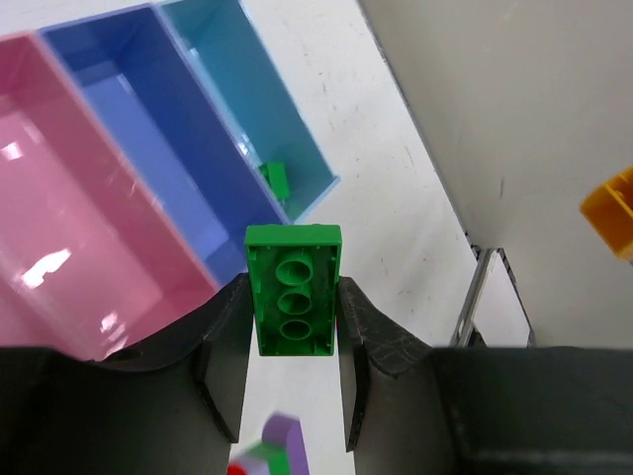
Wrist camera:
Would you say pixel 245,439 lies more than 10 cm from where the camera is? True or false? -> True
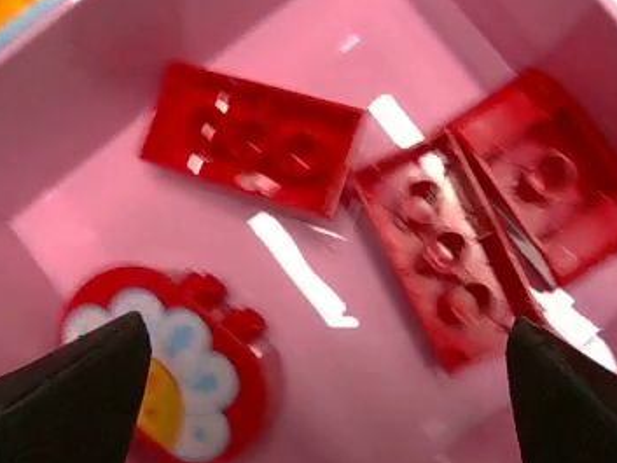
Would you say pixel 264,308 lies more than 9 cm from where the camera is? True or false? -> True
